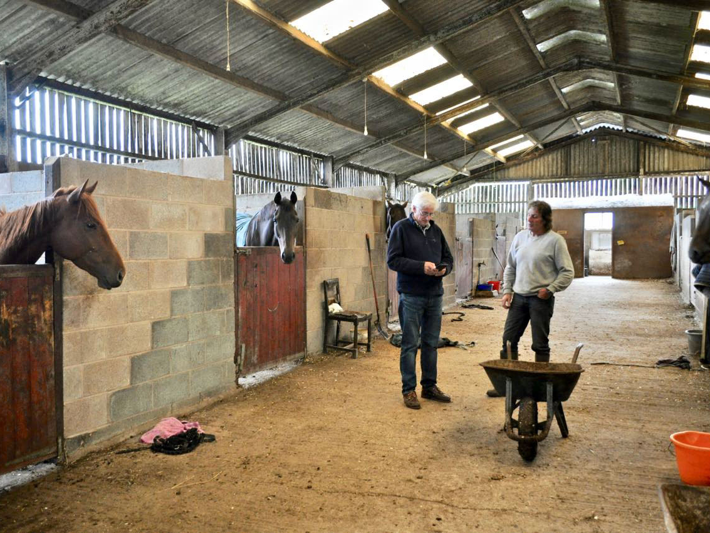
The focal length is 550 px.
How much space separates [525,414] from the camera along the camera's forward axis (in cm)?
326

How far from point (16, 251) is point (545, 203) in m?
3.63

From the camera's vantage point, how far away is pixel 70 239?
3063mm

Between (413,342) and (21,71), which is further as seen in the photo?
(21,71)

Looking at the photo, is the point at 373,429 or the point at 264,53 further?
the point at 264,53

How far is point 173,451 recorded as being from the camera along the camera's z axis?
3417 mm

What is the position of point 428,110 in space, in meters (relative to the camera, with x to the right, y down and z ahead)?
(1.88, -3.96, 13.96)

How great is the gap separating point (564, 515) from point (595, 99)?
17.2 meters

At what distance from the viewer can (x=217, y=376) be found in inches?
179

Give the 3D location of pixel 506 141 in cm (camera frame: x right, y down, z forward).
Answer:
(537, -442, 1948)

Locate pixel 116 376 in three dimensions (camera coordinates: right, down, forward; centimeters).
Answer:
(-156, 72, 357)

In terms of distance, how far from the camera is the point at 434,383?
14.8ft

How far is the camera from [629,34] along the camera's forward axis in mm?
10367

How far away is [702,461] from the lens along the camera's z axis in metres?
2.77

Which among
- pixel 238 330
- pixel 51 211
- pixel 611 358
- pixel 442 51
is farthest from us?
pixel 442 51

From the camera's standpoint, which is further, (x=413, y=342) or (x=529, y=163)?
(x=529, y=163)

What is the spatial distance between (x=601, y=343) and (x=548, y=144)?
649 inches

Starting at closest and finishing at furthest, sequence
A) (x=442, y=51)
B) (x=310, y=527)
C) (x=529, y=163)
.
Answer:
1. (x=310, y=527)
2. (x=442, y=51)
3. (x=529, y=163)

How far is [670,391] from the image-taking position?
15.8ft

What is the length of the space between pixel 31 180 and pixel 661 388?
18.2ft

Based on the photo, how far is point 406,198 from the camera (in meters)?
20.3

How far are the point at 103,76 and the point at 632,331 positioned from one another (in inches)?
332

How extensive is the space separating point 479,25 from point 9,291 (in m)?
9.31
